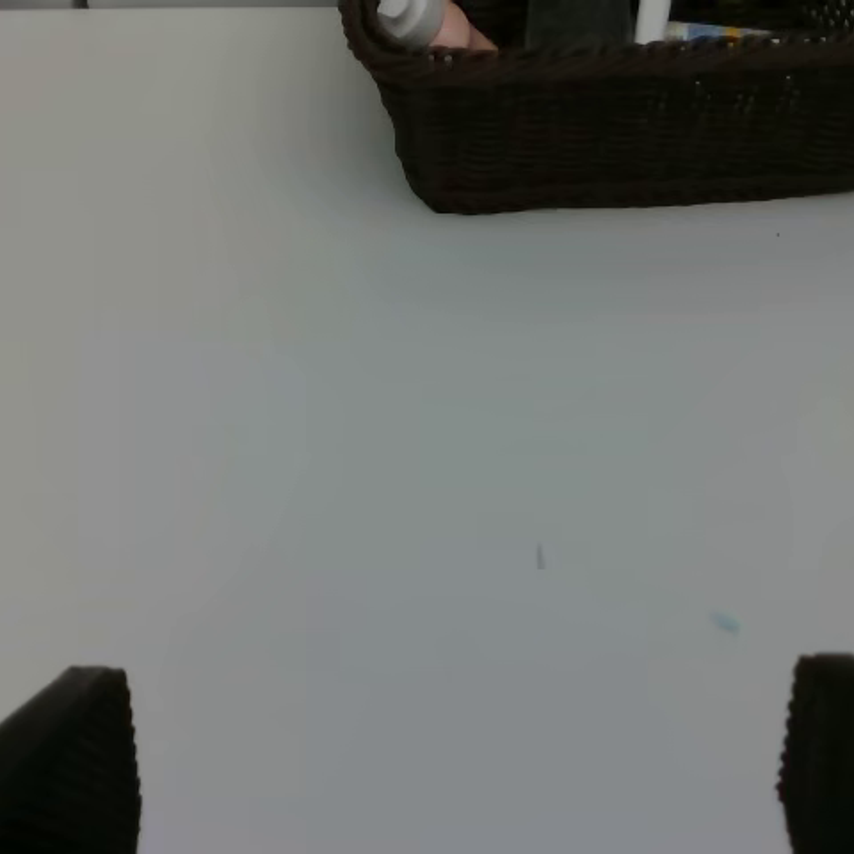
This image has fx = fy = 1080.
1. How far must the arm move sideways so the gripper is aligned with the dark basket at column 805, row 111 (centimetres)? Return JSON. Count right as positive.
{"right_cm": 15.6}
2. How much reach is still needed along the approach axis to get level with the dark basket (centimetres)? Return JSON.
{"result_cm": 36.9}
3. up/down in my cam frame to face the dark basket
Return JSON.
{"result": "up"}
